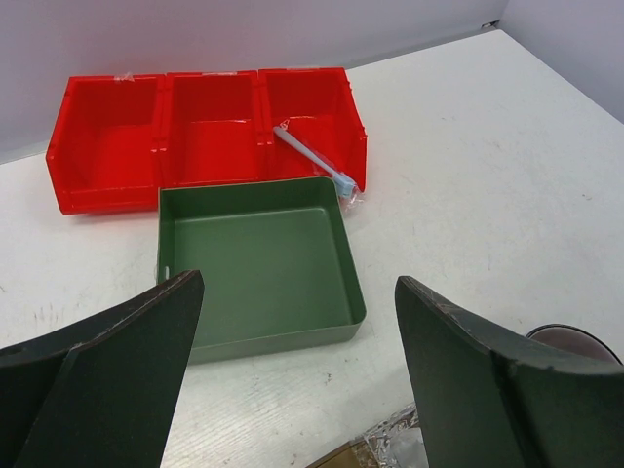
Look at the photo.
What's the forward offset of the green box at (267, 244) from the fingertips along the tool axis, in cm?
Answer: 20.6 centimetres
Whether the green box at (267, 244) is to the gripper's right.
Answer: No
